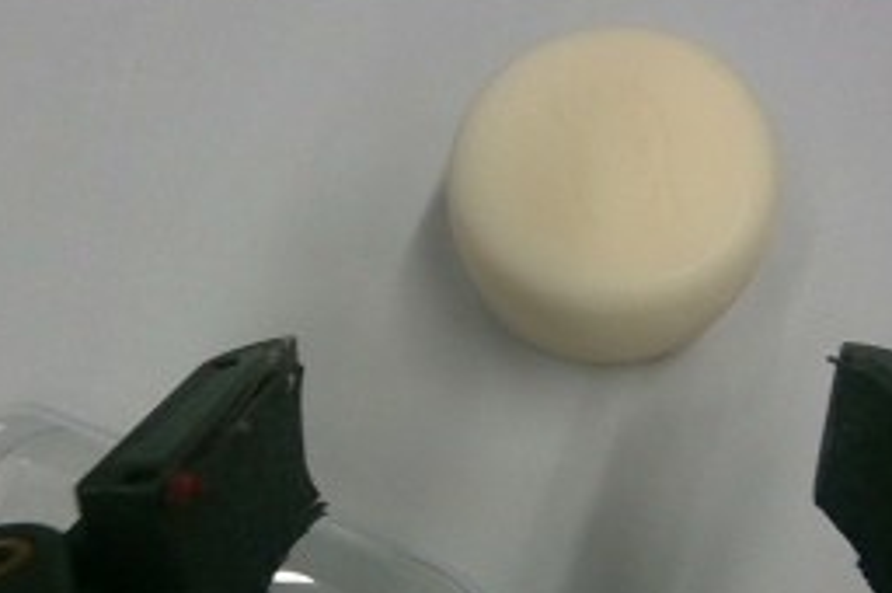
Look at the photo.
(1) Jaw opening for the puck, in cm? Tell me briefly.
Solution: The puck: about 6.3 centimetres.
